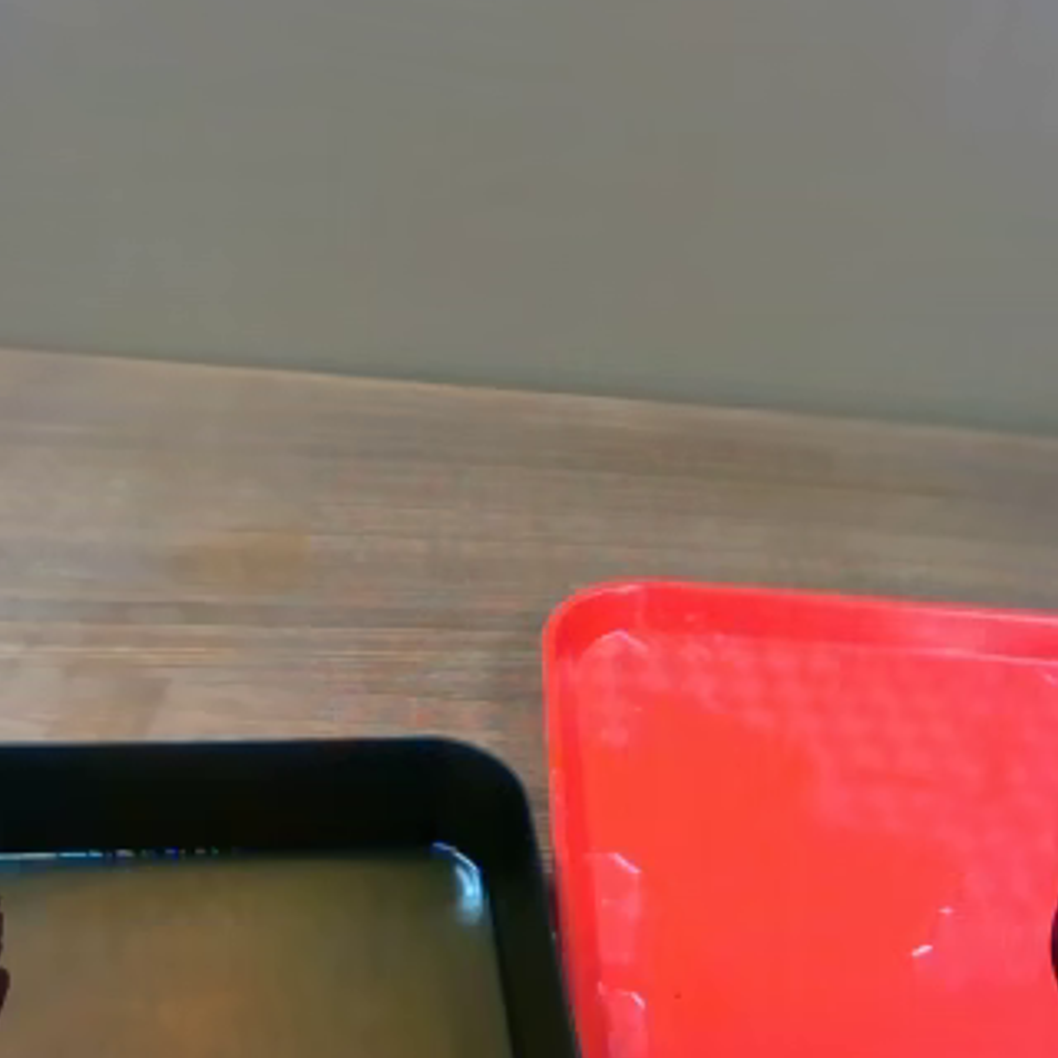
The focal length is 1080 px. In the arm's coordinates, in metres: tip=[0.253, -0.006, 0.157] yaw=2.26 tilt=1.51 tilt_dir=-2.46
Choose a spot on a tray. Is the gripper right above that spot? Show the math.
Tray: at (841, 762)
Going straight down, the gripper lands: below the picture
Gap right in the picture ≈ 0.128 m
Gap up in the picture ≈ 0.210 m
Picture right, in the arm's axes = (cos(yaw), sin(yaw)) = (cos(2.26), sin(2.26)) = (-0.636, 0.772)
Picture up, in the arm's axes = (-sin(yaw), cos(yaw)) = (-0.772, -0.636)
Move = gap right × picture right + gap up × picture up = 0.128 × (-0.636, 0.772) + 0.210 × (-0.772, -0.636) = (-0.244, -0.035) m
Target = tip + move = (0.253, -0.006) + (-0.244, -0.035) = (0.009, -0.041) m
Distance to move = √((-0.244)² + (-0.035)²) = 0.246 m
Lined up (within 0.02 m)? 0.246 ≥ 0.02, so no
